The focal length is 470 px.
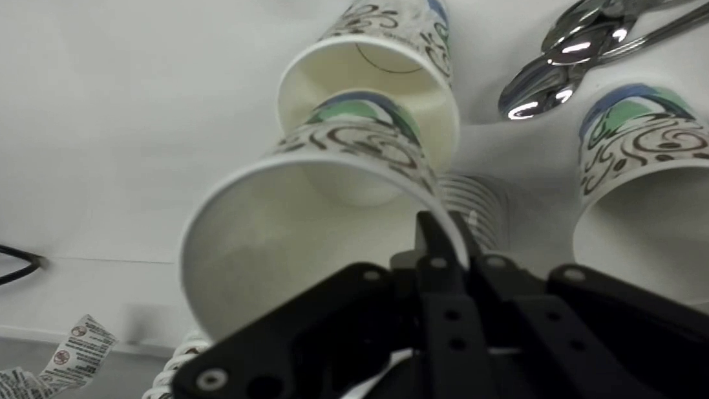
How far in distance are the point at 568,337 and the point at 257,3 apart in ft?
0.977

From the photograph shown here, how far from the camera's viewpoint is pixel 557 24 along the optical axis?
0.266 meters

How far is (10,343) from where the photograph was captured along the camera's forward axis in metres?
0.508

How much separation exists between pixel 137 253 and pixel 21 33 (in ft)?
0.830

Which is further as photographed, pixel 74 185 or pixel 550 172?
pixel 74 185

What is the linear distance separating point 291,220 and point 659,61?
0.235 metres

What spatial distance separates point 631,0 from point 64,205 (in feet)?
1.805

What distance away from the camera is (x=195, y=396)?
8.1cm

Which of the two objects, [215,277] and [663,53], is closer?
[215,277]

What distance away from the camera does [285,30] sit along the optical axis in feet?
1.070

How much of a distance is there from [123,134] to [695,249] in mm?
436

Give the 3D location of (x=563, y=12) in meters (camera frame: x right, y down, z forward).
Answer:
(0.121, -0.108, 0.275)

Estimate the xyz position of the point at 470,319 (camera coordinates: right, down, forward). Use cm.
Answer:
(2.3, 2.4, 9.6)

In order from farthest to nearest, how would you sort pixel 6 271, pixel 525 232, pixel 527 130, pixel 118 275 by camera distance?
pixel 6 271
pixel 118 275
pixel 525 232
pixel 527 130

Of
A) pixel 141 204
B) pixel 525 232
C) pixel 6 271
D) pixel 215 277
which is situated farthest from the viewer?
pixel 6 271

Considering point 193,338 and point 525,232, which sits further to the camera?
point 525,232

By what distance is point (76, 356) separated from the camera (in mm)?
397

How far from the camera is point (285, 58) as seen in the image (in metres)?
0.340

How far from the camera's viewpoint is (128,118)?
417 millimetres

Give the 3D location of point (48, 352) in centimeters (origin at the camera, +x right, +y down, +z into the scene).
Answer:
(-31.6, 15.8, 49.0)

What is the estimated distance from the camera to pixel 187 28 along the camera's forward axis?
34.5 cm

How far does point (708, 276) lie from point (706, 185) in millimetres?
46

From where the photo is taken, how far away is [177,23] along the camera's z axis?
345 millimetres
